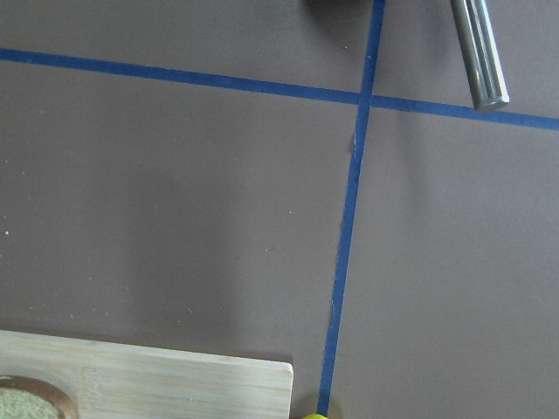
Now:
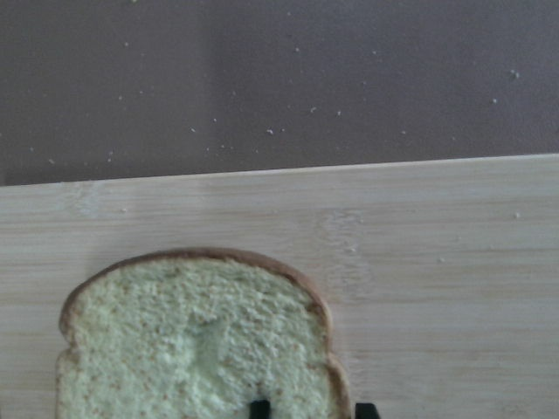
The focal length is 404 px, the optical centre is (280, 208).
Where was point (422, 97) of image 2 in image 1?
[145, 314]
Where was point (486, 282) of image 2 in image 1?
[151, 409]
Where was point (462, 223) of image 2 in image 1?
[145, 382]
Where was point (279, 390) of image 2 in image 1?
out of view
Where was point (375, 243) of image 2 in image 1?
[105, 385]
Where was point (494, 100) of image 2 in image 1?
[178, 322]
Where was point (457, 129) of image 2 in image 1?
[159, 332]
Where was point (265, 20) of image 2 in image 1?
[74, 261]
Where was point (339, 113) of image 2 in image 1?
[105, 314]
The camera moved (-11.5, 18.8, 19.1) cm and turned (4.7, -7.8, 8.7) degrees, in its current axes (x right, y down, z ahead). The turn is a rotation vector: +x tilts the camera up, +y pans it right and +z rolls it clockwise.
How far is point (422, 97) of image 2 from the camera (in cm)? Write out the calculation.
Same point in image 1: (145, 314)
Lens distortion: small
Without the rotation = (145, 314) rotated by (-4.7, 7.8, -8.7) degrees = (221, 361)
Shift in y = 361 - 97 = 264 px
Pixels from centre = 361 - 208 = 153 px
Depth = (focal length · move down - pixels from centre · move ahead) / shift = (404 · 18.8 - 153 · 19.1) / 264 = (7595.2 - 2922.3) / 264 = 4672.9 / 264 = 17.7 cm
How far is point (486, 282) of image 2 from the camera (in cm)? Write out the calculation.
Same point in image 1: (151, 409)
Lens distortion: small
Without the rotation = (151, 409) rotated by (-4.7, 7.8, -8.7) degrees = (239, 459)
Shift in x = 239 - 486 = -247 px
Pixels from centre = 239 - 280 = -41 px
Depth = (focal length · move right - pixels from centre · move ahead) / shift = (404 · (-11.5) - (-41) · 19.1) / (-247) = (-4646 - (-783.1)) / (-247) = -3862.9 / (-247) = 15.6 cm
